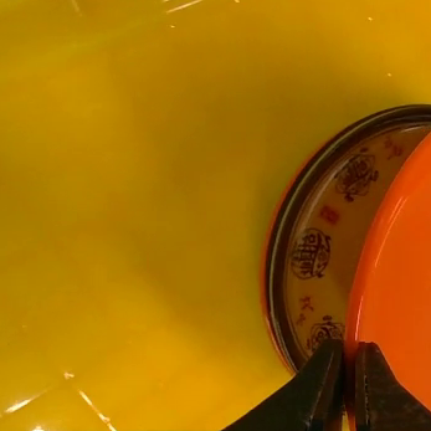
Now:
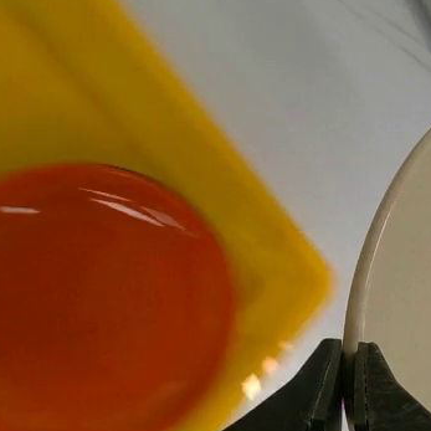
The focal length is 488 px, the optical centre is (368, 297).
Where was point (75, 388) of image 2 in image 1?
hidden
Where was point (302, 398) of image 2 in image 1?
on the gripper
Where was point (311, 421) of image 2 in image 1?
on the gripper
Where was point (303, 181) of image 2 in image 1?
out of view
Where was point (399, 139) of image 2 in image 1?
out of view
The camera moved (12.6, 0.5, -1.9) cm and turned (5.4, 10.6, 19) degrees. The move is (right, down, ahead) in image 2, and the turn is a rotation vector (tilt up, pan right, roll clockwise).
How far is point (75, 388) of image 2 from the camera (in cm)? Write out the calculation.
Same point in image 1: hidden, so can't triangulate
Depth ≈ 25.7 cm
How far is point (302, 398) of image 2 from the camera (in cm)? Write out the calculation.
Same point in image 1: it moves with the camera, so can't triangulate
Depth ≈ 9.6 cm
